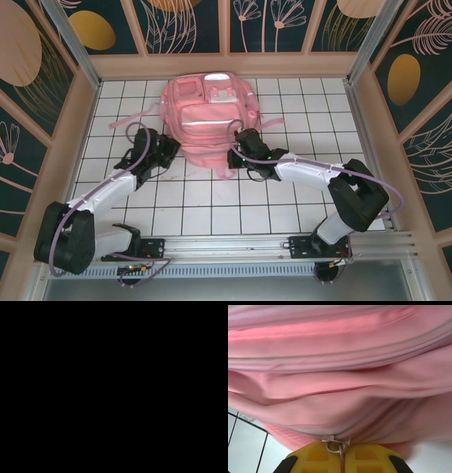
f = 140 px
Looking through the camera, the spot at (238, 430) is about 0.27 m away.
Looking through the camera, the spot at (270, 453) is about 0.22 m away.
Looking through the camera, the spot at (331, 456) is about 0.07 m away.
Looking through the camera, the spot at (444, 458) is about 0.13 m away.
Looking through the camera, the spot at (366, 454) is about 0.07 m away.
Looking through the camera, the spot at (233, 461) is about 0.26 m away.
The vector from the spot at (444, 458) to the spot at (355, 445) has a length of 0.11 m.
